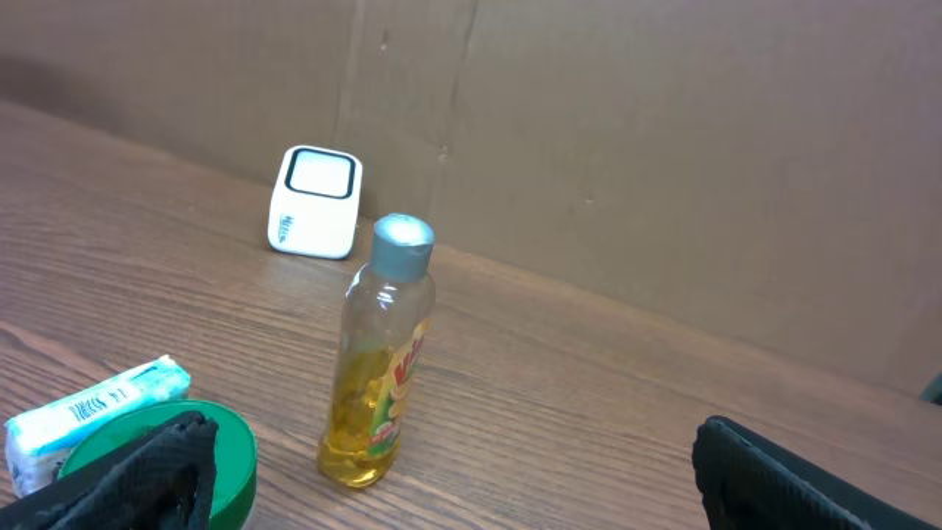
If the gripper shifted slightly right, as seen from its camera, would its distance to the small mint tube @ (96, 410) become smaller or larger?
Larger

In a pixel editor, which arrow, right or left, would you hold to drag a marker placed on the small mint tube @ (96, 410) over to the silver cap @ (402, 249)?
Right

